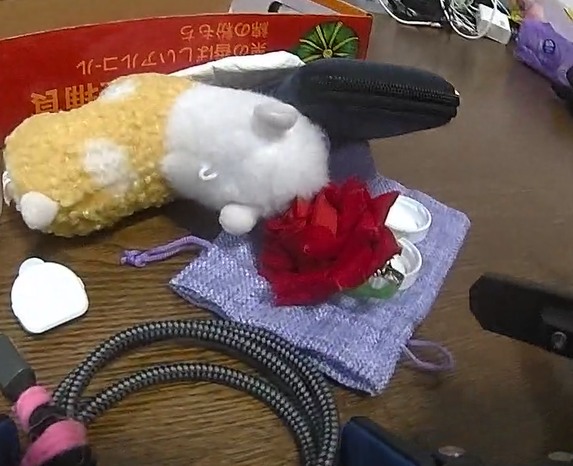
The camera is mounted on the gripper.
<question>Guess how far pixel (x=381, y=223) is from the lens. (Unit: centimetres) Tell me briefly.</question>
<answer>Close to 18.6 centimetres.</answer>
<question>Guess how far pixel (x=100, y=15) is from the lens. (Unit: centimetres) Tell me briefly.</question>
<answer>Close to 44.4 centimetres.</answer>
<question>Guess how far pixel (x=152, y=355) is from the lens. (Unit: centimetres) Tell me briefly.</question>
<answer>Close to 16.3 centimetres.</answer>
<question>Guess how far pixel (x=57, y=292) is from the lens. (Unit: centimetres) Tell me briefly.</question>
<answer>Close to 16.7 centimetres.</answer>
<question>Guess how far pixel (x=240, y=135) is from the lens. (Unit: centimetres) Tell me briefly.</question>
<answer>Close to 18.3 centimetres.</answer>
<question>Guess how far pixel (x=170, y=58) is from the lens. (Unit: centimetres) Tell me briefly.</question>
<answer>Close to 28.7 centimetres.</answer>
